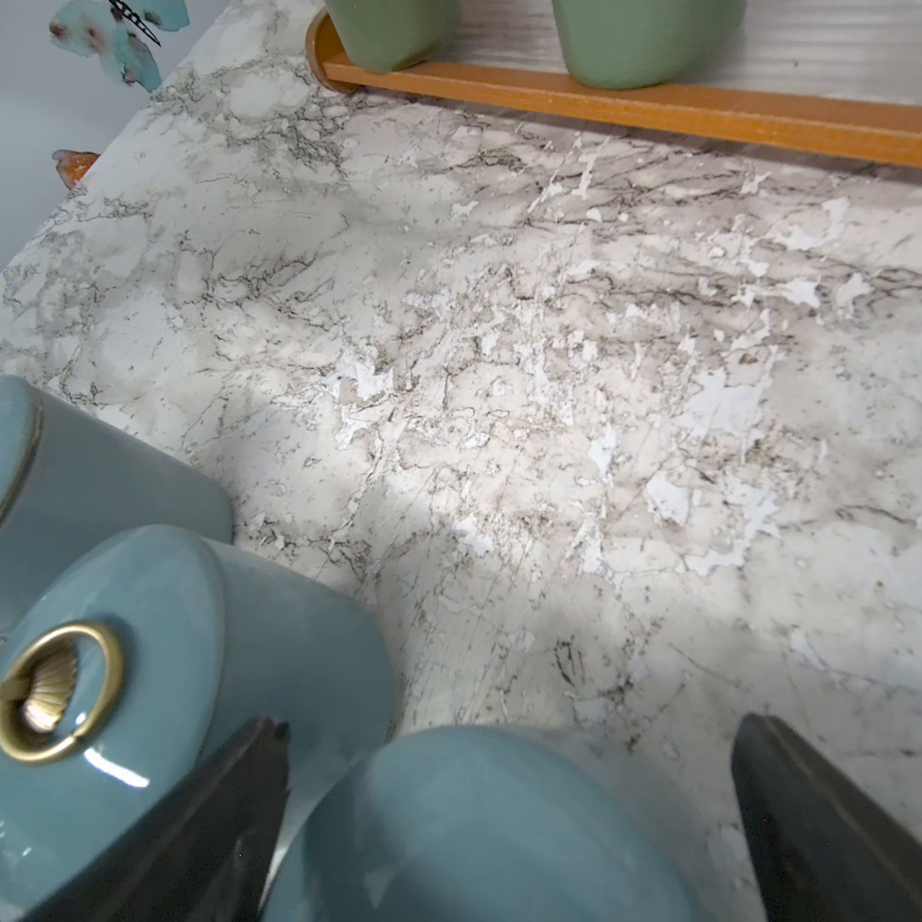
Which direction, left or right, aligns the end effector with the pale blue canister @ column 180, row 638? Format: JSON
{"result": "left"}
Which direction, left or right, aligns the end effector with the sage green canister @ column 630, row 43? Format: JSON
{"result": "right"}
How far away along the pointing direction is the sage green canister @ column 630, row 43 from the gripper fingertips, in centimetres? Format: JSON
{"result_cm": 18}
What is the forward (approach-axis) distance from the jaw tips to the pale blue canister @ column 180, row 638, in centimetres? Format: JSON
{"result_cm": 2}
